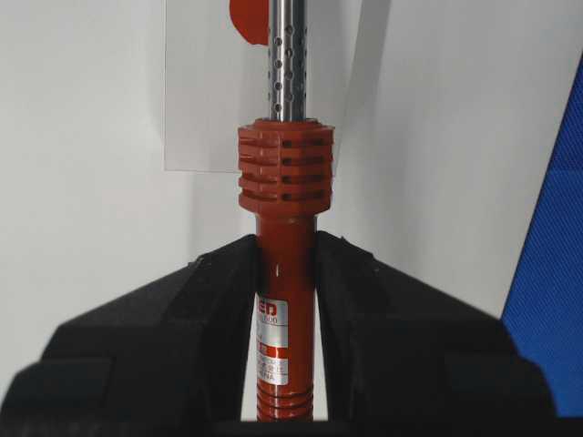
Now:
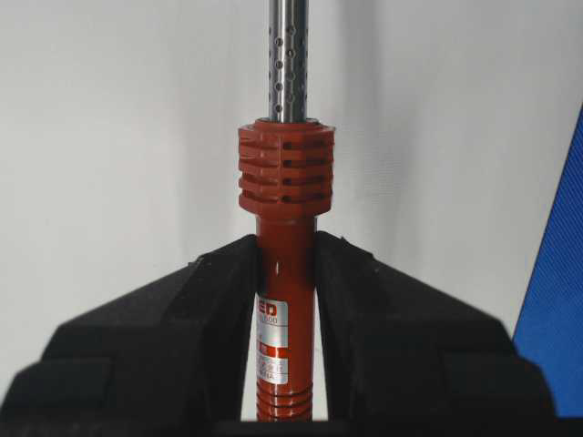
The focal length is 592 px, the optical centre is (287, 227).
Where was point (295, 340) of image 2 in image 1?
moved
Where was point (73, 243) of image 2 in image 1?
hidden
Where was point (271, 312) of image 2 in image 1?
moved
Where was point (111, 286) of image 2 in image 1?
hidden
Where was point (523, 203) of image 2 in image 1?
hidden
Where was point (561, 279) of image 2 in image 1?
hidden
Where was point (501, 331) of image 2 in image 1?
on the gripper
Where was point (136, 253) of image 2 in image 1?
hidden
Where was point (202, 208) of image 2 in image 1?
hidden
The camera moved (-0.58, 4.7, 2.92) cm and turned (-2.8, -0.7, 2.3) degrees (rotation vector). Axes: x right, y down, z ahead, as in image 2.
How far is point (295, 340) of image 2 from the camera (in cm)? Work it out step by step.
Same point in image 1: it moved, so can't triangulate
Estimated depth ≈ 15.8 cm
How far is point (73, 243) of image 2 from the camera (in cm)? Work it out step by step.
Same point in image 1: hidden, so can't triangulate
Estimated depth ≈ 21.6 cm
